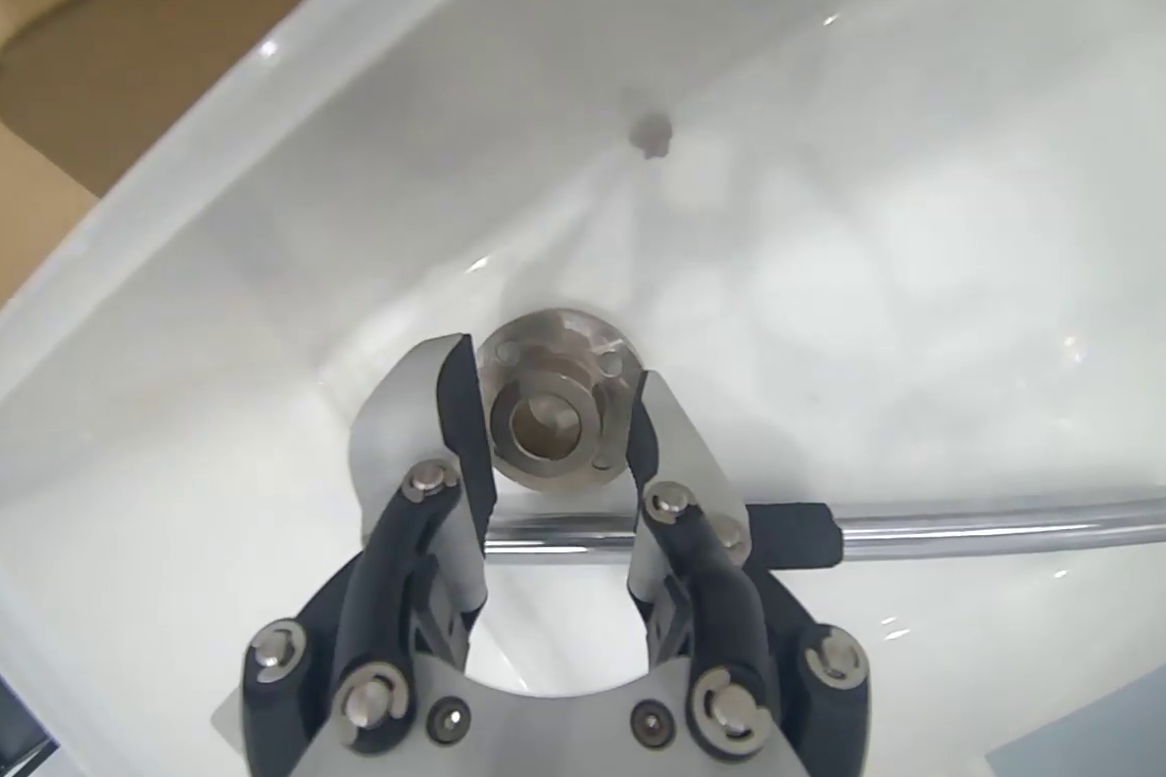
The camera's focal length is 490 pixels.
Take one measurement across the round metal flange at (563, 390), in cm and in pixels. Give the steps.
Physical size: about 5.2 cm
Edge pixels: (551, 310), (578, 490)
Size in the image = sqrt((578 - 551)^2 + (490 - 310)^2) = 182 px
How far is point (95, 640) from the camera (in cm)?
23.6
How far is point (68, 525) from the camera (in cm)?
21.1
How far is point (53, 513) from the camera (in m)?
0.211
